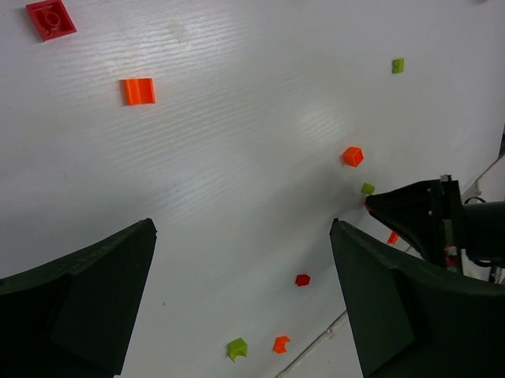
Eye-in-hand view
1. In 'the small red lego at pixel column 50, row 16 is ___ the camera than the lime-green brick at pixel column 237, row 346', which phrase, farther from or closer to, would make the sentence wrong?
farther from
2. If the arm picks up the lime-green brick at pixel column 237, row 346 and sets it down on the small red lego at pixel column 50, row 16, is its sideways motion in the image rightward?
no
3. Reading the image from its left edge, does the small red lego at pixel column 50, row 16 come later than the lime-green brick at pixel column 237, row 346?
no
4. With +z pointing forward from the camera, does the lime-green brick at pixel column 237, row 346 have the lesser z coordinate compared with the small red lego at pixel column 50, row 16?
no
